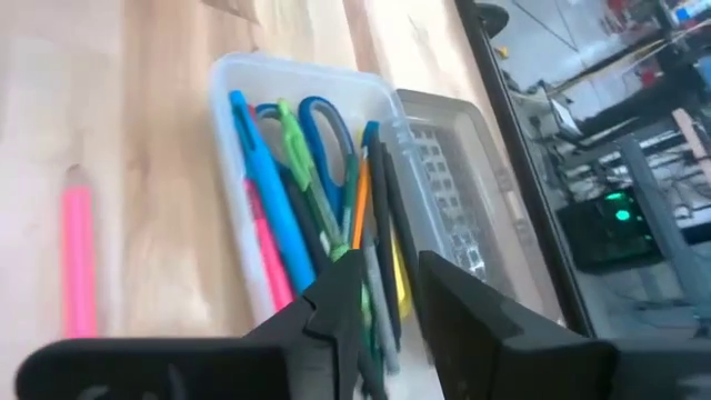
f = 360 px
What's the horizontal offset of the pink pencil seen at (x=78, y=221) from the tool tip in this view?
13.0 cm to the left, more or less.
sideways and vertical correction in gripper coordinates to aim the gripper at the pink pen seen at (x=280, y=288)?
You'd move 4.9 cm to the left and 5.0 cm down.
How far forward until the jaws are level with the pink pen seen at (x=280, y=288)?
6.2 cm from the fingertips.
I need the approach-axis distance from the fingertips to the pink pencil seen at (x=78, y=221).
Roughly 4.5 cm.
